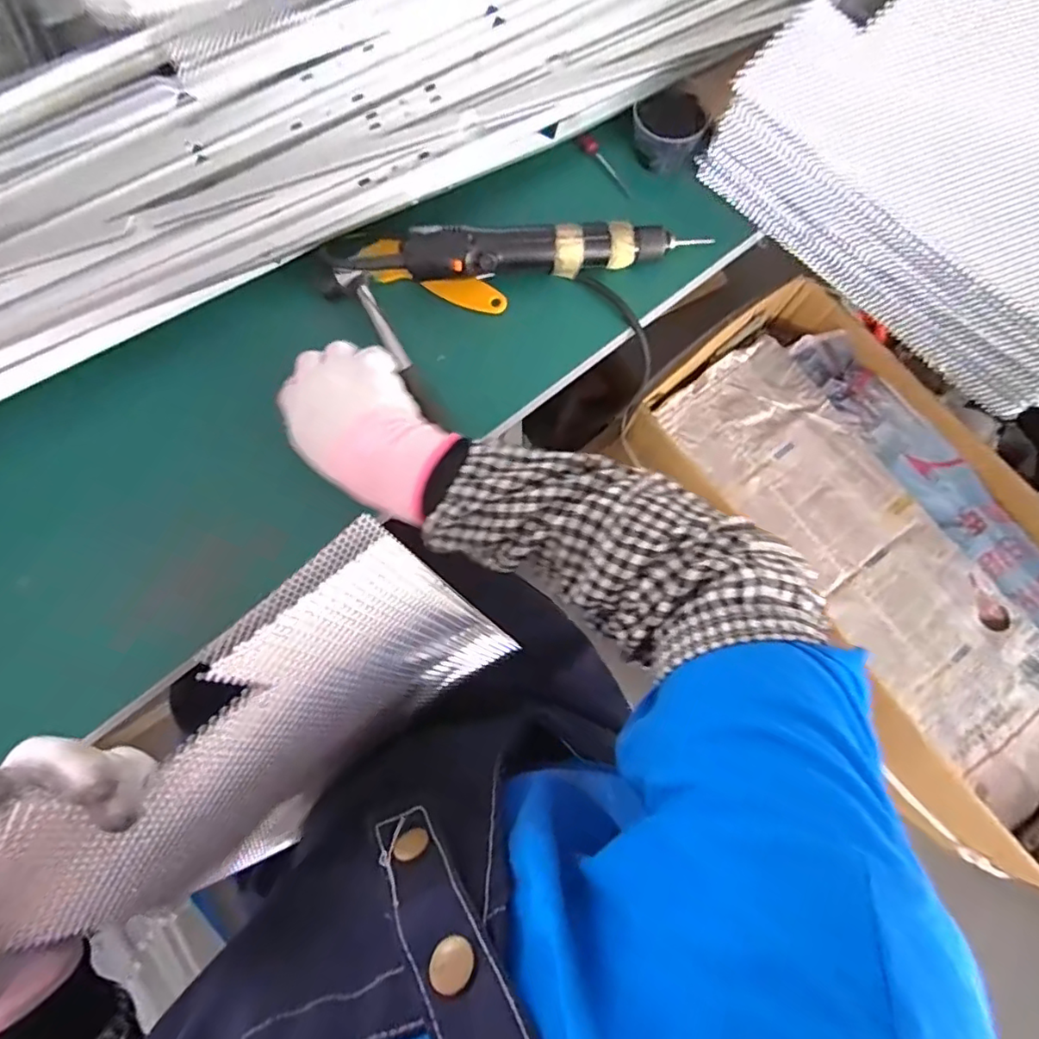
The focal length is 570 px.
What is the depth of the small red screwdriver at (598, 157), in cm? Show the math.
Edges: (580, 135), (629, 197)
Physical size parallel to the image plane: about 7.3 cm
Size in pixels = sqrt((629 - 580)^2 + (197 - 135)^2) = 79 px
Depth = focal length * physical size / size in pixels = 570 * 7.3 / 79 = 52.7 cm
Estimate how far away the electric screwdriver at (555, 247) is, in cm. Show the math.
Edges: (399, 251), (712, 243)
Physical size parallel to the image plane: about 25.9 cm
Size in pixels = sqrt((712 - 399)^2 + (251 - 243)^2) = 313 px
Depth = focal length * physical size / size in pixels = 570 * 25.9 / 313 = 47.2 cm
